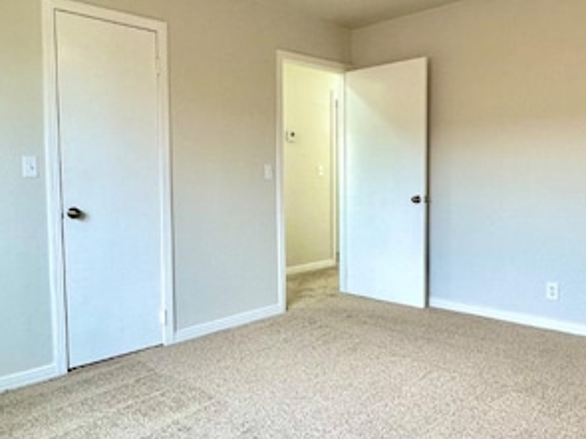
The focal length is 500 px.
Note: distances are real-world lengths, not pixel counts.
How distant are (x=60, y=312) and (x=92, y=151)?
95 centimetres

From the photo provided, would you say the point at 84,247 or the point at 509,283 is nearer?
the point at 84,247

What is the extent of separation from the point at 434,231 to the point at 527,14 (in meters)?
1.78

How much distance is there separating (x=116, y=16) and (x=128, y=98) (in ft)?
1.59

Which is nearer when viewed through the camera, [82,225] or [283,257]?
[82,225]

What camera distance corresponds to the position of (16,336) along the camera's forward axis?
280cm

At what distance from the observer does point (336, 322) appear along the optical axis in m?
3.80

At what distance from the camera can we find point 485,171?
12.5ft

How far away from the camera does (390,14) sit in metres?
4.21

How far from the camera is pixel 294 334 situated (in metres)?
3.55

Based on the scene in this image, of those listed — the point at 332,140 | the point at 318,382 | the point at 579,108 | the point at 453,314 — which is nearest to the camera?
the point at 318,382

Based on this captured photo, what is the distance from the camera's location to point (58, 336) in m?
2.94

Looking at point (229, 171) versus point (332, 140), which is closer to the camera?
point (229, 171)

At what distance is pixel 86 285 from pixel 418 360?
6.65 feet

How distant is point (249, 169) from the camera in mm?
3853

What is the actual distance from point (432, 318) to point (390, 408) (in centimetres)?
155

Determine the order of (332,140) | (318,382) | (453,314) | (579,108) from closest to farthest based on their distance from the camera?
(318,382) < (579,108) < (453,314) < (332,140)

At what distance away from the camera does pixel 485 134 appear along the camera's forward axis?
380 cm

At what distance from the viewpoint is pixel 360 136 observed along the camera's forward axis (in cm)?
449

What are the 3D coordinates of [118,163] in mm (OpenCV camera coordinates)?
(-1062, -350, 3120)

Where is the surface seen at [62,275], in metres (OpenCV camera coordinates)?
(-1.31, 0.31, 2.94)

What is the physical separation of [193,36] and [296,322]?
2.20 meters

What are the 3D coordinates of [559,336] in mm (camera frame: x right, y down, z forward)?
(1827, 791, 3371)
